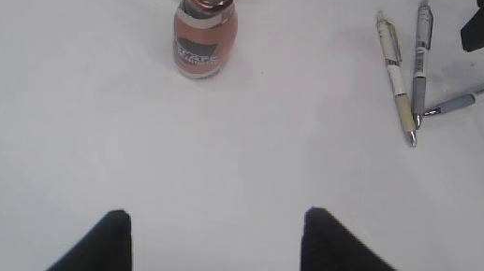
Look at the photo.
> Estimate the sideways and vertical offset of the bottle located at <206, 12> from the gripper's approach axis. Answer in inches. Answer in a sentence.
Move the gripper 0.2 inches left and 1.0 inches up.
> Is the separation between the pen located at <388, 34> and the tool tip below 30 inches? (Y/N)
Y
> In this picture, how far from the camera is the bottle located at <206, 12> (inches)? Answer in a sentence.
That's 13.8 inches.
